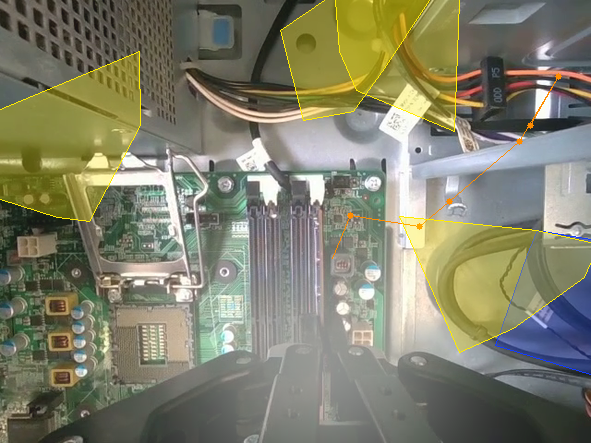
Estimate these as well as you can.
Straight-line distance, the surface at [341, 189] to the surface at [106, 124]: 4.3 inches.
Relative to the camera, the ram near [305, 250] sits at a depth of 6.4 inches.
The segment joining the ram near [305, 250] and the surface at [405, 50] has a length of 3.5 inches.
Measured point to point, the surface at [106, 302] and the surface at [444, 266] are 6.9 inches apart.
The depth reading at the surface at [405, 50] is 5.3 inches.
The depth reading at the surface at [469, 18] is 4.7 inches.
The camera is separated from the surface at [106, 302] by 7.2 inches.
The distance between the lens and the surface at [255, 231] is 6.6 inches.
